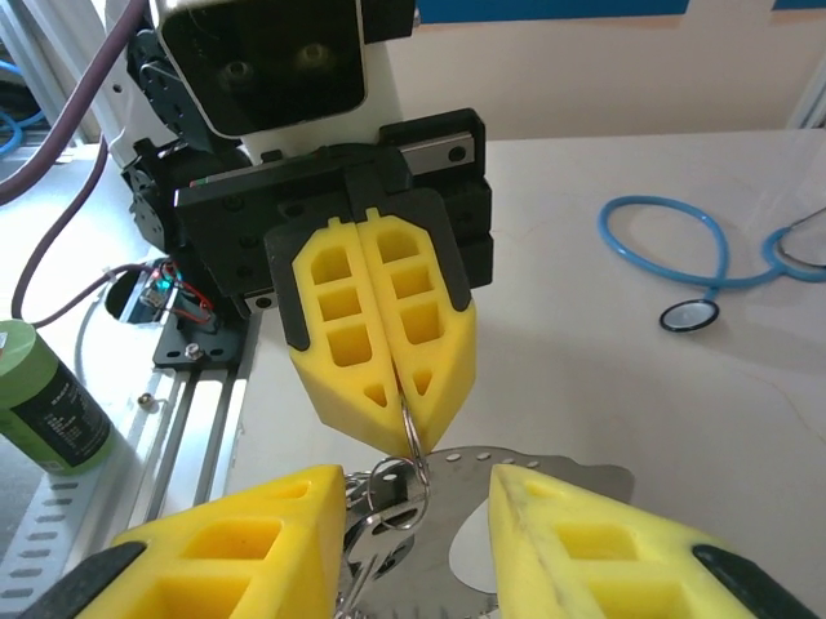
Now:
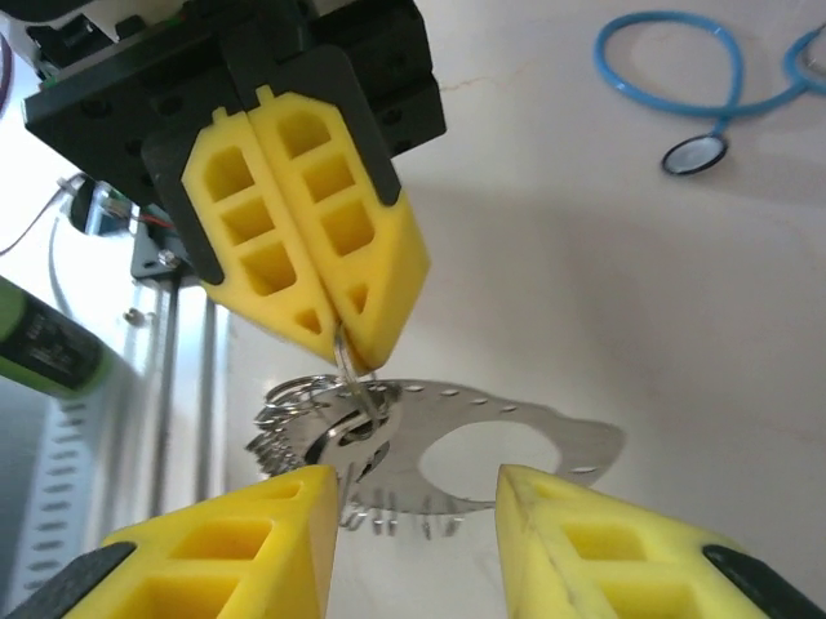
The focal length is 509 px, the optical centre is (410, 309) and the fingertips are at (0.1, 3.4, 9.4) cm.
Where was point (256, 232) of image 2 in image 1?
[343, 314]
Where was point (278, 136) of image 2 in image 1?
[376, 244]
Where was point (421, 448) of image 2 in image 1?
[452, 532]
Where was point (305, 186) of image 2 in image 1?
[392, 285]
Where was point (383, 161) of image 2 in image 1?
[459, 276]
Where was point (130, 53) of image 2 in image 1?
[273, 171]
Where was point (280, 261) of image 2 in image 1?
[360, 340]
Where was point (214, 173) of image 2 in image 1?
[318, 264]
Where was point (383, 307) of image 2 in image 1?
[443, 393]
